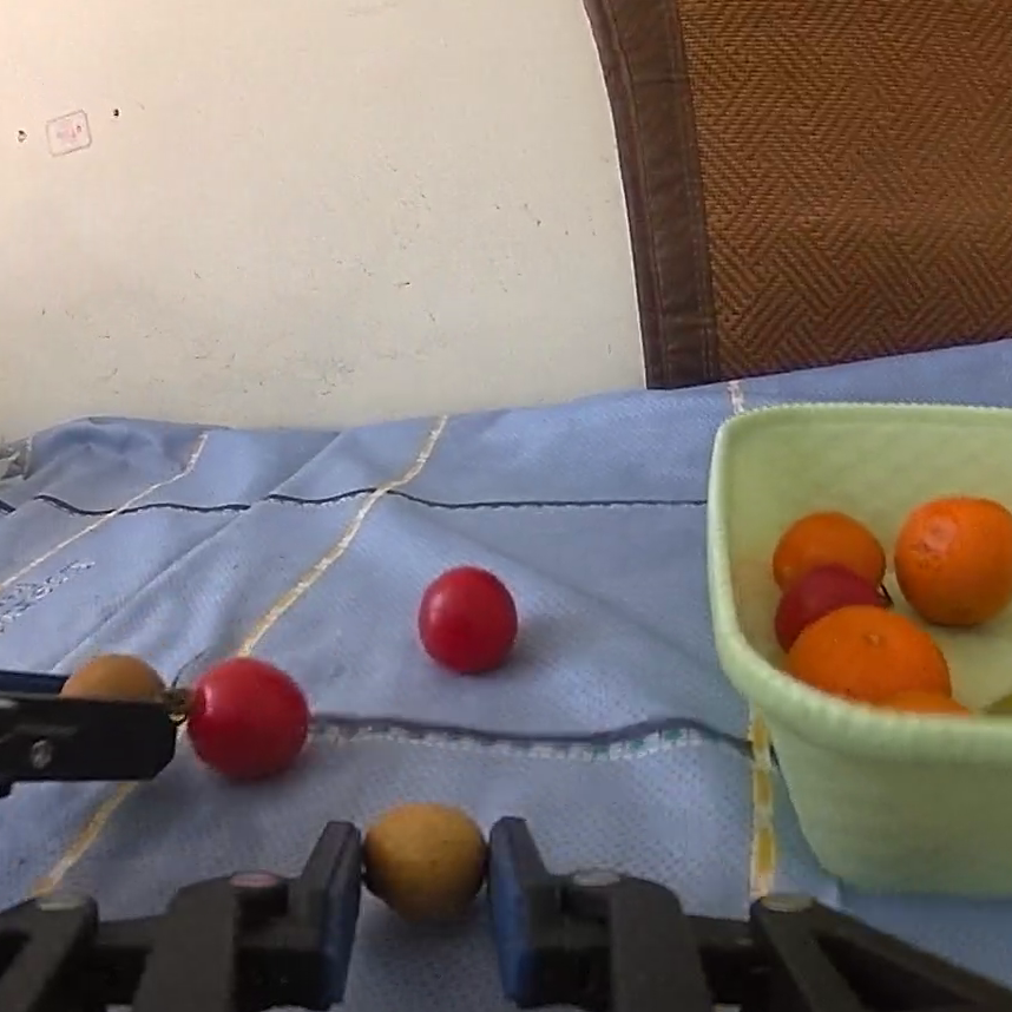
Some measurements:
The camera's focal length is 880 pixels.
(1) Is the smaller red tomato at column 470, row 615's width under 67 mm? Reply YES or NO.
Solution: YES
(2) Please report the distance between the lens and the smaller red tomato at column 470, row 615.
Solution: approx. 238 mm
(3) How far away does the green basket at column 901, row 801 sit from the point where this was shot?
Solution: approx. 124 mm
(4) What's the depth to the blue cloth at column 168, row 545?
Solution: approx. 374 mm
